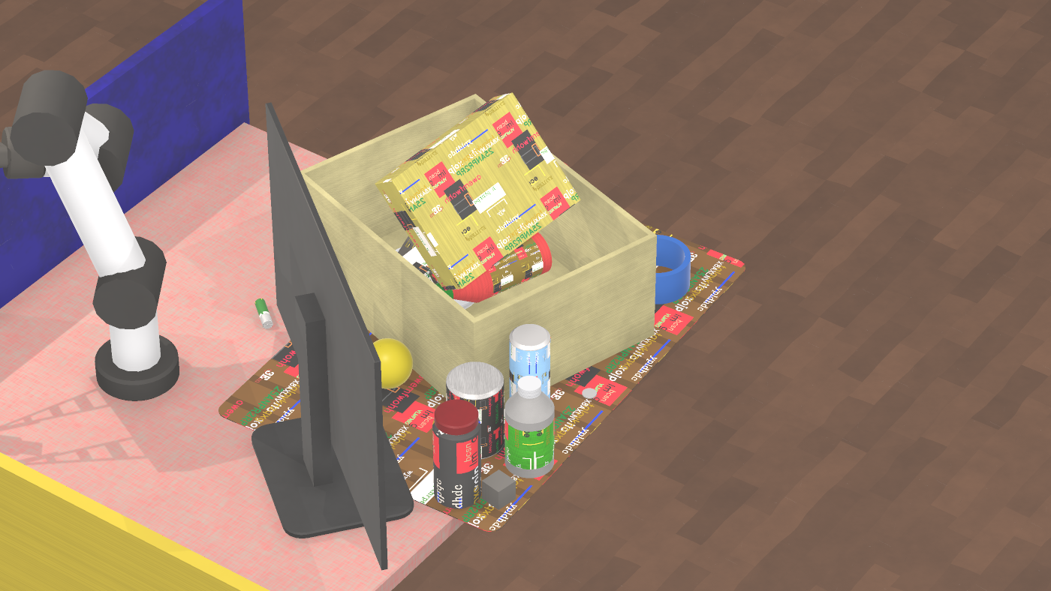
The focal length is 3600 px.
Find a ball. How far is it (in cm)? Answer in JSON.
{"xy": [393, 362], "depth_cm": 471.6}
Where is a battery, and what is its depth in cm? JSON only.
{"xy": [263, 313], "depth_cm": 486.1}
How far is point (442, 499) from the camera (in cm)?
456.7
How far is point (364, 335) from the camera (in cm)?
421.2
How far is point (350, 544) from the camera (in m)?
4.527
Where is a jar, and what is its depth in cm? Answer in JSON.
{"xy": [456, 454], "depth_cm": 451.0}
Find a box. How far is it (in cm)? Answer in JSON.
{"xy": [477, 192], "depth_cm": 473.5}
